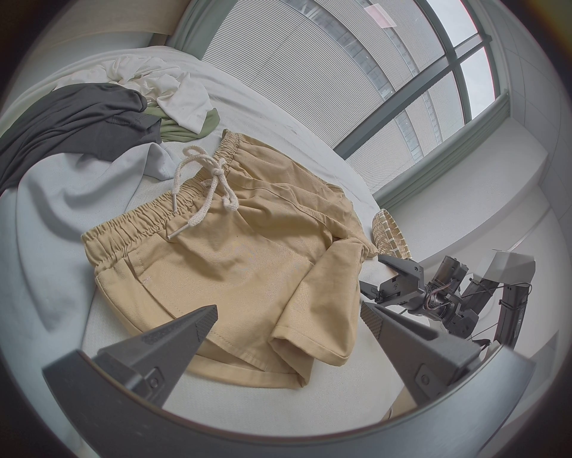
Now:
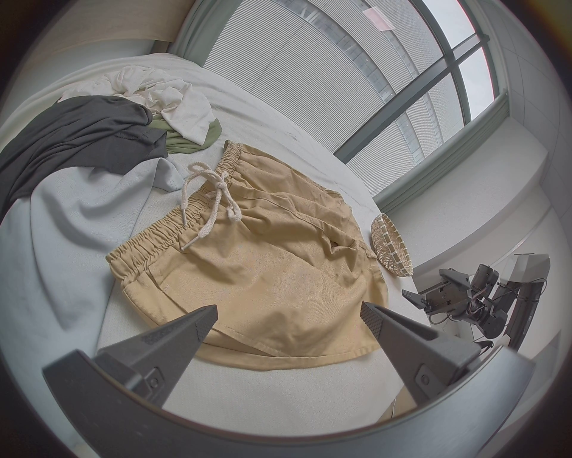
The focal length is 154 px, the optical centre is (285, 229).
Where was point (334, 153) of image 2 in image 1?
[334, 149]
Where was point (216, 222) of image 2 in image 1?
[210, 211]
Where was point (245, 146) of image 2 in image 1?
[244, 136]
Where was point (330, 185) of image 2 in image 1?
[331, 180]
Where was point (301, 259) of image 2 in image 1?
[300, 256]
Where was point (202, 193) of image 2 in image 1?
[197, 181]
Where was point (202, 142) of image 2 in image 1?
[199, 131]
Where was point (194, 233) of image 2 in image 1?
[184, 220]
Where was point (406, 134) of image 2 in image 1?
[405, 132]
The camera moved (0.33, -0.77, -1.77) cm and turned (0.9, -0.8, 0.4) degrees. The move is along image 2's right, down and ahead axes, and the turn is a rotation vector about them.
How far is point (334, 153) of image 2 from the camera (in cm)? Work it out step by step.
Same point in image 1: (334, 149)
Lens distortion: too large to triangulate
Estimated depth ≈ 135.3 cm
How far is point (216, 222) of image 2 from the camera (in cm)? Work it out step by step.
Same point in image 1: (210, 211)
Lens distortion: small
Without the rotation = (210, 211) rotated by (-0.9, 0.8, -0.4) degrees = (213, 214)
Shift in y = 214 − 222 = -8 px, too small to triangulate
Estimated depth ≈ 16.7 cm
